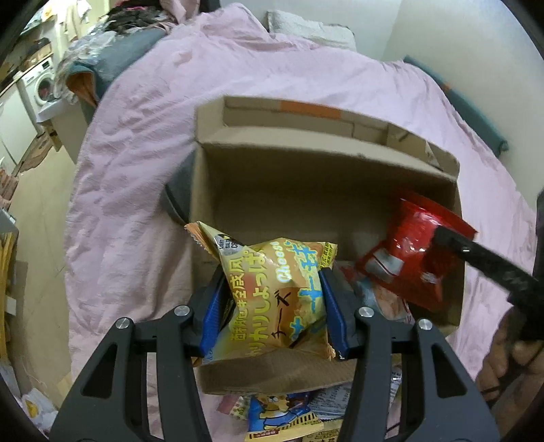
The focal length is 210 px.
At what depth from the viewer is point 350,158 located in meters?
0.154

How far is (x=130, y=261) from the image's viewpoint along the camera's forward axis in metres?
0.215

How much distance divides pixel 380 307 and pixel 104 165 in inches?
16.05

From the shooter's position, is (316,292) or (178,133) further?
(178,133)

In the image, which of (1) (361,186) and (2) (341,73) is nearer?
(1) (361,186)

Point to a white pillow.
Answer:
(306, 24)

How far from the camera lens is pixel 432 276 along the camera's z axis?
0.143 m

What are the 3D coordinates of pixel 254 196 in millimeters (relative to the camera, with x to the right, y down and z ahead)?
(-21, -26, 238)

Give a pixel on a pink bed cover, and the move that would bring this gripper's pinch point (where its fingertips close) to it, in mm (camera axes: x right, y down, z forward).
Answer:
[142, 143], offset (-217, -161, 155)

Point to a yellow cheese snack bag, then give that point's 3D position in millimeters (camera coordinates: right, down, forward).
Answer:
(282, 292), at (4, 32, 87)

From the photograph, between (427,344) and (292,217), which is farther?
(292,217)

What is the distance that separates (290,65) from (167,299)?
778 mm

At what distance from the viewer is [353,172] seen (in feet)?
0.593

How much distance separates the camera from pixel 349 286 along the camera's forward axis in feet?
0.661

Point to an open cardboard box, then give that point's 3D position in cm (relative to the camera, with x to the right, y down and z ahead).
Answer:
(326,169), at (4.7, -4.3, 17.8)

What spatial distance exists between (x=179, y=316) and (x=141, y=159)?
300 mm

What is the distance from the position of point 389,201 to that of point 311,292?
0.237m

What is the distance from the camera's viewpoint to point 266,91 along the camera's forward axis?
0.452 metres

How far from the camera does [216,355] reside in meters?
0.081

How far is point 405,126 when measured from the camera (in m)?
0.473

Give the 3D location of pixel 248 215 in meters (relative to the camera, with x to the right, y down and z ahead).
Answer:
(-0.028, -0.004, 0.233)

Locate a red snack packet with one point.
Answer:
(404, 261)
